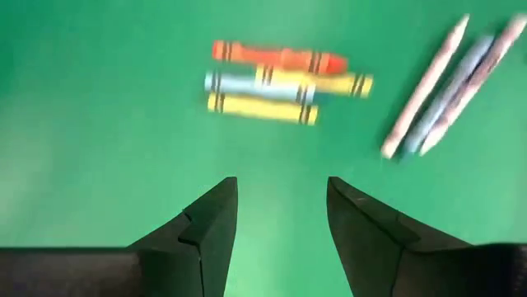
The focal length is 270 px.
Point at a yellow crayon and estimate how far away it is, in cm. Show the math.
Location: (244, 106)
Edges: (208, 101), (316, 115)
Span in pixels = sqrt((316 - 208)^2 + (115 - 101)^2) = 109 px
Physical span ≈ 7.7 cm
Distance = focal length * physical span / span in pixels = 270 * 7.7 / 109 = 19.1 cm
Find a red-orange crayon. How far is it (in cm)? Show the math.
Location: (319, 63)
Edges: (212, 50), (346, 66)
Span in pixels = sqrt((346 - 212)^2 + (66 - 50)^2) = 135 px
Physical span ≈ 9.3 cm
Distance = focal length * physical span / span in pixels = 270 * 9.3 / 135 = 18.6 cm
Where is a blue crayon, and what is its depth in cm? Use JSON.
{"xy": [469, 63], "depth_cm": 16.4}
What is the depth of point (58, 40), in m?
0.21
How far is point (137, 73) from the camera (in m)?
0.20
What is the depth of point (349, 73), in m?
0.18
